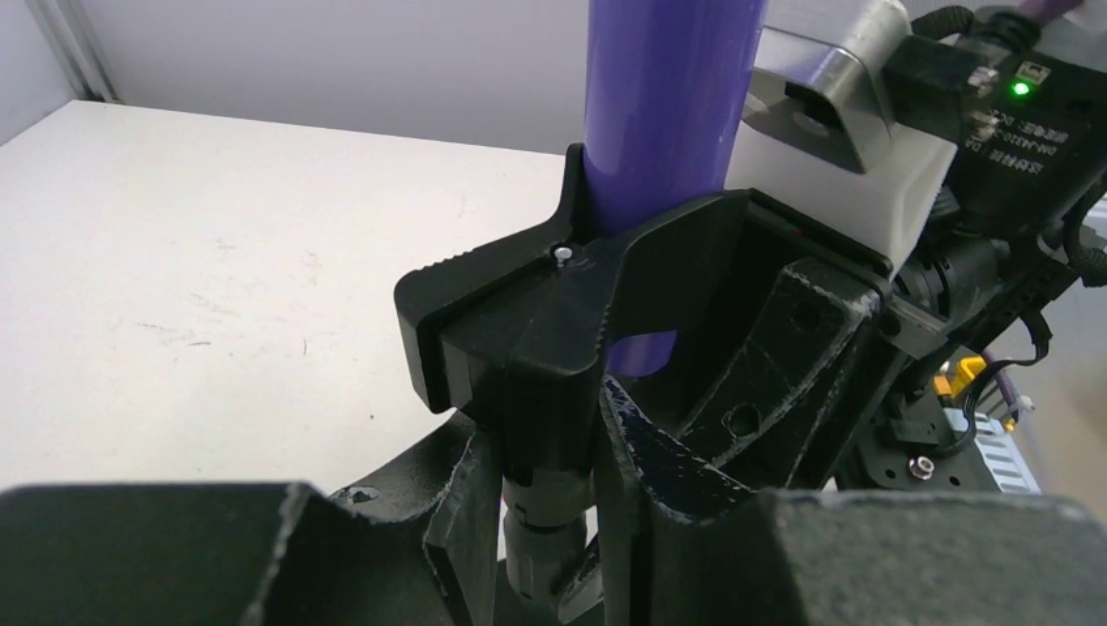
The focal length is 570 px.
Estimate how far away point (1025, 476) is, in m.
0.351
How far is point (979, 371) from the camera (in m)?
0.362
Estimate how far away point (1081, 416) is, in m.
0.400
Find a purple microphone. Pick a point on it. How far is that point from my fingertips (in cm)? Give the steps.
Where the fingertips would meet: at (555, 388), depth ≈ 14.9 cm
Purple microphone: at (670, 46), depth ≈ 10.1 cm
Forward = object depth - fingertip depth = 10.1 - 14.9 = -4.8 cm
Right of the fingertips ≈ 2.1 cm
Down from the fingertips ≈ -6.7 cm
Straight-line distance = sqrt(forward^2 + right^2 + down^2) = sqrt((-4.8)^2 + 2.1^2 + (-6.7)^2) = 8.5 cm
